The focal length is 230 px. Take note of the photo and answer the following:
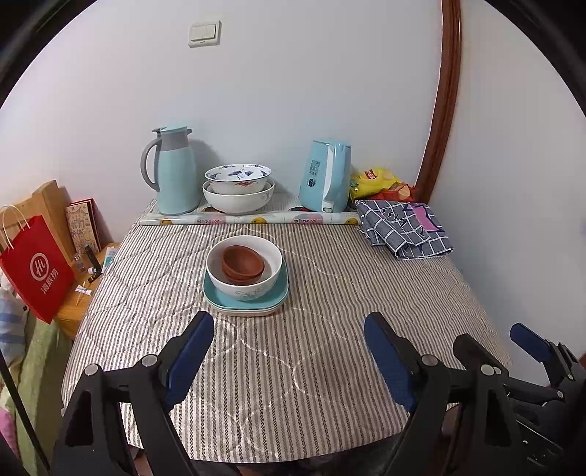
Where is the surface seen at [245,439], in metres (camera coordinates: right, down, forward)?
(-0.056, 0.232, 0.209)

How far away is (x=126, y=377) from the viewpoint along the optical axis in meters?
0.060

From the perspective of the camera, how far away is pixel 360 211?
0.570 m

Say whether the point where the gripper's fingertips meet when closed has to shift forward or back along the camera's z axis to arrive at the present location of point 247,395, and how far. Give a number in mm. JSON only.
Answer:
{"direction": "forward", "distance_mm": 128}

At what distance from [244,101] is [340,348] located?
25.87 inches

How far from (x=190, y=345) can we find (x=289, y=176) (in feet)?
2.245

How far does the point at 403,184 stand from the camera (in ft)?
2.023

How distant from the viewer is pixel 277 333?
33.8cm

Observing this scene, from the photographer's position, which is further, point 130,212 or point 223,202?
point 130,212

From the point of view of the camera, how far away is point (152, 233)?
1.633ft

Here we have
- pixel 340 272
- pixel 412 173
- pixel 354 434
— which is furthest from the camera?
pixel 412 173

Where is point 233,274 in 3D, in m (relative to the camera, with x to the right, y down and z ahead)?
(-0.087, 0.031, 0.342)

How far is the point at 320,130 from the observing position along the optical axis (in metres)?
0.616

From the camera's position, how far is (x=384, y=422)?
0.231 metres

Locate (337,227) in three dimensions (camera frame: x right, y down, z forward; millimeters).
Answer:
(129, -72, 587)

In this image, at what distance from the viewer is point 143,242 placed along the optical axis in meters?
0.468

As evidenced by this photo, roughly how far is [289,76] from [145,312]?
2.252 ft

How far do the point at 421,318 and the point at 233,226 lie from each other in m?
0.477

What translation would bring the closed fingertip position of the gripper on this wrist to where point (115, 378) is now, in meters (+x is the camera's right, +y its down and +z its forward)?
(-0.070, 0.015, -0.071)

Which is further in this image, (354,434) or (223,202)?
(223,202)

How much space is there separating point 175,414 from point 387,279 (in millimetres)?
465

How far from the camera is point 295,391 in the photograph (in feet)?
0.883

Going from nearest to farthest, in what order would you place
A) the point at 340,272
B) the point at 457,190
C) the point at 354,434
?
the point at 354,434 < the point at 340,272 < the point at 457,190

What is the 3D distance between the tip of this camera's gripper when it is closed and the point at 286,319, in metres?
0.239

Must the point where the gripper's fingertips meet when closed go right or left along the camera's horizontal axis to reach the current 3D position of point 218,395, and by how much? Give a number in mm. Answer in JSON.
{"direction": "left", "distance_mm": 95}

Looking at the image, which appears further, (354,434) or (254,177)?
(254,177)

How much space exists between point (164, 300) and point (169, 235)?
206 millimetres
